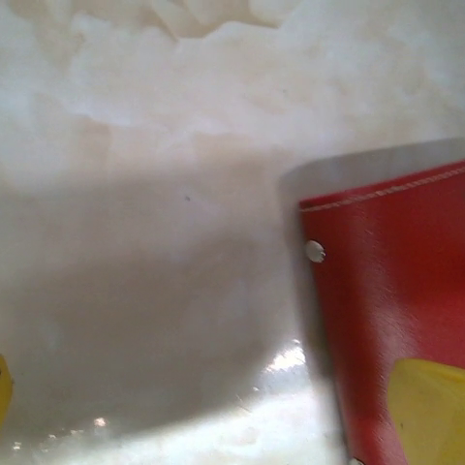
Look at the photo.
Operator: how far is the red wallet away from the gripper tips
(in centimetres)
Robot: 7.5 cm.
